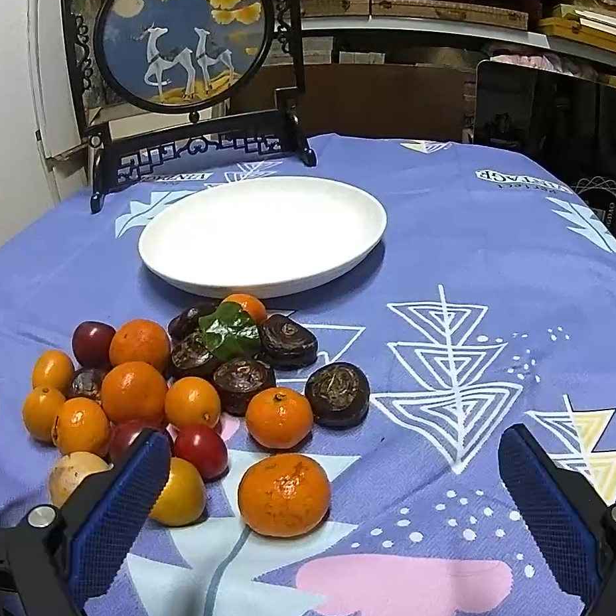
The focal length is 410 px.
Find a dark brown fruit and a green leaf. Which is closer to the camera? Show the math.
Dark brown fruit: pixel (335, 391), depth ≈ 24.2 cm
Green leaf: pixel (228, 331), depth ≈ 27.5 cm
Comparison: 24.2 < 27.5
Answer: dark brown fruit
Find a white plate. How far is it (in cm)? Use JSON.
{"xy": [265, 235], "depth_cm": 44.5}
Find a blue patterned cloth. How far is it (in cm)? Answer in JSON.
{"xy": [494, 310], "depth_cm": 33.3}
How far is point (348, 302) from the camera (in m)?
0.352
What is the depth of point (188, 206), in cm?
46.4
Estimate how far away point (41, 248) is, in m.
0.467
